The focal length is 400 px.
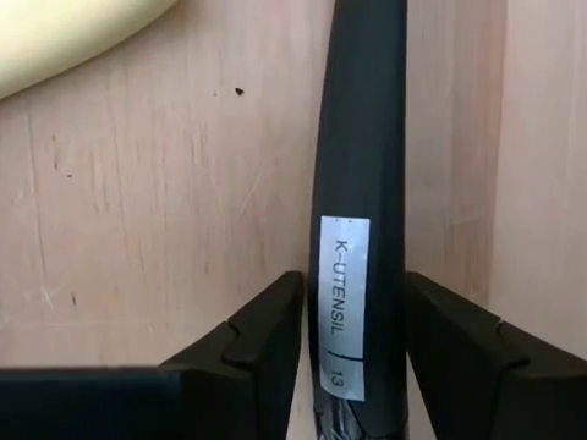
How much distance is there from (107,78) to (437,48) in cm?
8.0

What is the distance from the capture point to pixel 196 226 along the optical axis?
0.10 metres

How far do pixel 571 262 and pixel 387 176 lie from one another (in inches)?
2.62

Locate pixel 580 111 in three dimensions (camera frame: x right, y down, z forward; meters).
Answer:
(0.077, -0.029, 0.102)

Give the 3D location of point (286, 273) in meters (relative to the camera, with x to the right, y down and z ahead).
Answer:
(-0.002, 0.014, 0.104)

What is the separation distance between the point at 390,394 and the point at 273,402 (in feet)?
0.11

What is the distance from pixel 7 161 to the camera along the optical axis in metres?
0.10

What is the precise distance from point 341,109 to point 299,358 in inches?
2.34

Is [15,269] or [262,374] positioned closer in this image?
[262,374]

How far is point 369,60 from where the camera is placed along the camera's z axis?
0.275 ft

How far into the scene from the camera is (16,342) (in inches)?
4.01

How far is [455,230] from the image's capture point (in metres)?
0.10

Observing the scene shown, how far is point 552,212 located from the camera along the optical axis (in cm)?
10.5

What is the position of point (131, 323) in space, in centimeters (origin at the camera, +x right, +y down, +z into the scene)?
(-4.1, 2.6, 10.3)

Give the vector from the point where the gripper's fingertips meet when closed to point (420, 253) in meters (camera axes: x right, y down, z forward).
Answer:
(0.018, -0.011, -0.004)

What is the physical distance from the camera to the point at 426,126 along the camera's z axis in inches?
3.94

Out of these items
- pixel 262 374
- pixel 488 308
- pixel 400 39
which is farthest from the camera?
pixel 488 308

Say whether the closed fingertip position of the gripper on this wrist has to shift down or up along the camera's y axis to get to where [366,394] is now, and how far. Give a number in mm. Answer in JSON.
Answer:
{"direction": "down", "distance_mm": 20}

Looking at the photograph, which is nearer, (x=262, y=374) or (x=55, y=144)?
(x=262, y=374)

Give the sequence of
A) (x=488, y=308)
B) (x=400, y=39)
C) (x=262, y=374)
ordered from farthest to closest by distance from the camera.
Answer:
(x=488, y=308) > (x=400, y=39) > (x=262, y=374)

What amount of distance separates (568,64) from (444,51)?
3.4 centimetres

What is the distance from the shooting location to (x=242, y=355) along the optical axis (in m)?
0.06

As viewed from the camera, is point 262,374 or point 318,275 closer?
point 262,374

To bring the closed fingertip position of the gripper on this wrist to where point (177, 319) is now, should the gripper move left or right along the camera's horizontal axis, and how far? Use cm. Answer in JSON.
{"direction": "left", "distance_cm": 4.6}

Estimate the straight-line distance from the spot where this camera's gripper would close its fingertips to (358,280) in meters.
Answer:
0.02

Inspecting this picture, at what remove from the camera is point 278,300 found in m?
0.09

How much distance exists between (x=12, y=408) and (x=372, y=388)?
0.233 feet
